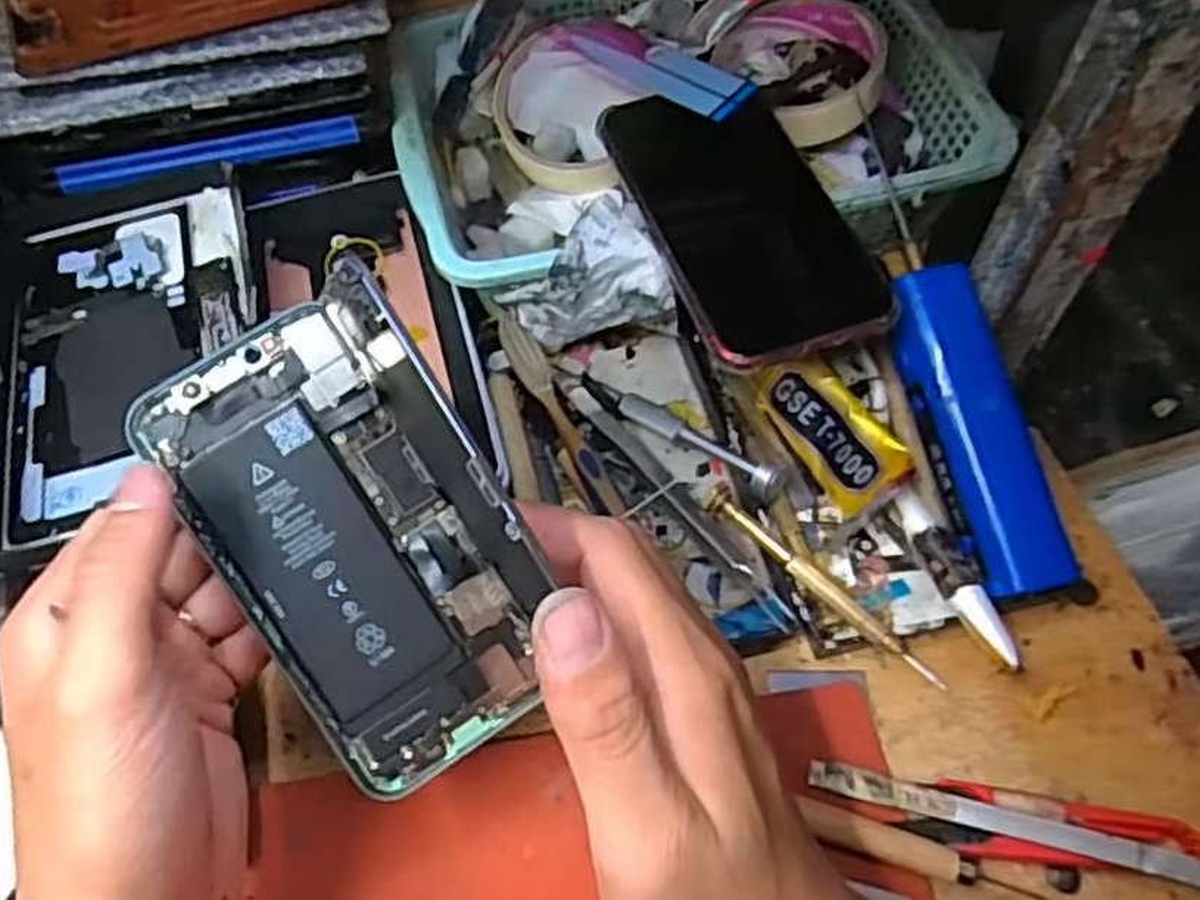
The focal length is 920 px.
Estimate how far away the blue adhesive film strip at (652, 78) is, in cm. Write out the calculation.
Edge pixels: (570, 33), (741, 104)
Real span ≈ 8.9 cm
Apparent span = √((741 − 570)² + (104 − 33)²) = 185 px
Distance = focal length × real span / apparent span = 920 × 8.9 / 185 = 44.3 cm
